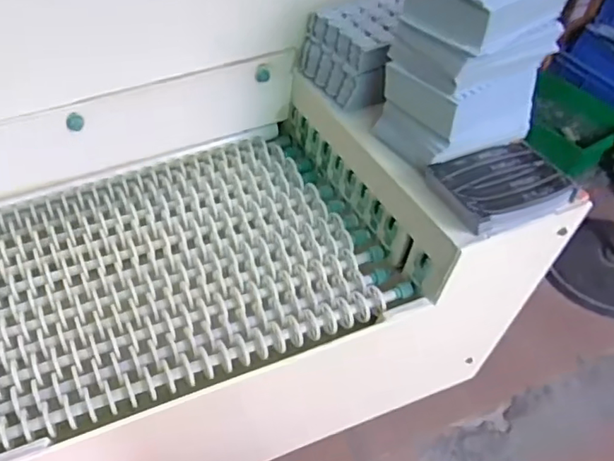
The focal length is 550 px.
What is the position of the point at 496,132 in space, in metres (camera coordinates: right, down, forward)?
(0.243, -0.124, 0.809)

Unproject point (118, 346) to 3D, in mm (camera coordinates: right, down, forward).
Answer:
(-229, 140, 627)

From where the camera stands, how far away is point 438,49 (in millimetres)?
667

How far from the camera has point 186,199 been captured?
2.711ft

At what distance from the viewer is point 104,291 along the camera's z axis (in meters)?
0.683

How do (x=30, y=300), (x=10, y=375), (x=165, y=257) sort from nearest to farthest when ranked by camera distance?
(x=10, y=375) → (x=30, y=300) → (x=165, y=257)

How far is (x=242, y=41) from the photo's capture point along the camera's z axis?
0.832 metres

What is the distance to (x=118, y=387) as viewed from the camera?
1.945 feet

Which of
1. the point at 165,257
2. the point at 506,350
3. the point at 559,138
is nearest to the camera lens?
the point at 165,257

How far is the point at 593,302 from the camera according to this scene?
177.0 centimetres

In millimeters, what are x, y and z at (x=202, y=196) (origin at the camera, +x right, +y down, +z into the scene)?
(-162, -50, 833)

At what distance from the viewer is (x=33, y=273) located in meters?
0.692

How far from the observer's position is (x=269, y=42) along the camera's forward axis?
2.763 feet

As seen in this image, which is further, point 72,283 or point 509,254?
point 509,254

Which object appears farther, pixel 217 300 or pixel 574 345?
pixel 574 345

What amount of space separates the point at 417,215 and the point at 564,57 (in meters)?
2.101

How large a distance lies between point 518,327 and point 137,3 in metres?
1.391

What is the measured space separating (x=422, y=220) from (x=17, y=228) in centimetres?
55.8

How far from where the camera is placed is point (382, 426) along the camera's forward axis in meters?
1.434

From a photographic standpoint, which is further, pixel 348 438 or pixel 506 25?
pixel 348 438

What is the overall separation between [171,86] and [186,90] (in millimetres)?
23

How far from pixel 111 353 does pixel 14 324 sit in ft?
0.442

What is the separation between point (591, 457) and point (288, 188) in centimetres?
113.0
